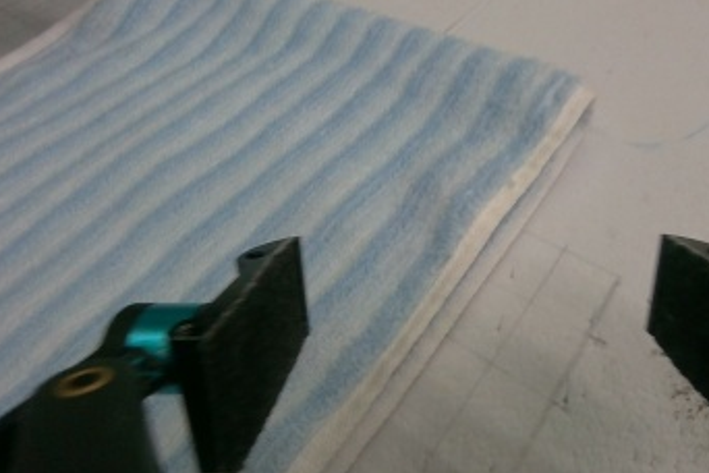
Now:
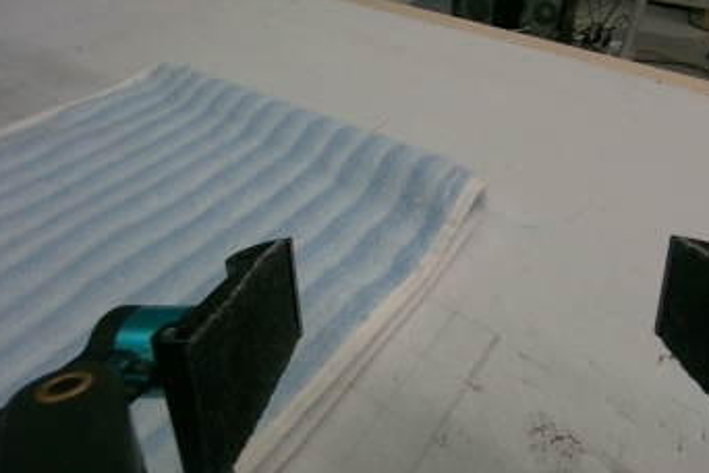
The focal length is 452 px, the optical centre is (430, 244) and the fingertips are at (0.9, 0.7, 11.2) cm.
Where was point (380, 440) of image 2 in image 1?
[490, 402]
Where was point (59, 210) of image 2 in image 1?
[98, 140]
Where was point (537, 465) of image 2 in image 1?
[684, 436]
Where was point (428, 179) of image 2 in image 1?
[523, 84]
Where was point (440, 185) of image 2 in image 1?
[540, 91]
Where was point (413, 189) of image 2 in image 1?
[503, 95]
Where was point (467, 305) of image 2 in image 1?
[578, 241]
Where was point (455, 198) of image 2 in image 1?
[558, 107]
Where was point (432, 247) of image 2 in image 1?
[528, 161]
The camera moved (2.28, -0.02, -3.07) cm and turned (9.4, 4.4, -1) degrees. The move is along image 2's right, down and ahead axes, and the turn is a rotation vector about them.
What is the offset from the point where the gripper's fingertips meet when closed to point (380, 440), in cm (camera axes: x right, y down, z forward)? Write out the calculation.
In image 1: (490, 402)
Lens distortion: small
With the camera's turn undone = (490, 402) rotated by (-9.4, -4.4, 1) degrees = (454, 490)
Parallax in x = 454 - 380 = 74 px
Pixels from centre = 454 - 430 = 24 px
Depth = (focal length · move right - pixels from centre · move ahead) / parallax = (452 · 2.28 - 24 · (-3.07)) / 74 = (1030.56 - (-73.68)) / 74 = 1104.24 / 74 = 14.9 cm
Right of the camera = (x - centre x) · depth / focal length = (380 - 430) · 14.9 / 452 = -1.6 cm
Down from the camera = (y - centre y) · depth / focal length = (440 - 244) · 14.9 / 452 = 6.5 cm
Offset = (right, down, depth) - fingertips = (-1.6, 6.5, 14.9) - (0.9, 0.7, 11.2) = (-2.5, 5.8, 3.7) cm
Would the fingertips close on that exact spot? no
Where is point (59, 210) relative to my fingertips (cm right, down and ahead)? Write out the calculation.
In image 1: (98, 140)
Lens distortion: small
With the camera's turn undone = (98, 140) rotated by (-9.4, -4.4, 1) degrees = (52, 206)
Parallax in x = 52 - 59 = -7 px, too small to triangulate
Depth ≈ 22.0 cm
Right of the camera ≈ -18.3 cm
Down from the camera ≈ -1.7 cm
Offset = (right, down, depth) - fingertips = (-18.3, -1.7, 22.0) - (0.9, 0.7, 11.2) = (-19.2, -2.4, 10.8) cm
Would the fingertips close on that exact spot? no
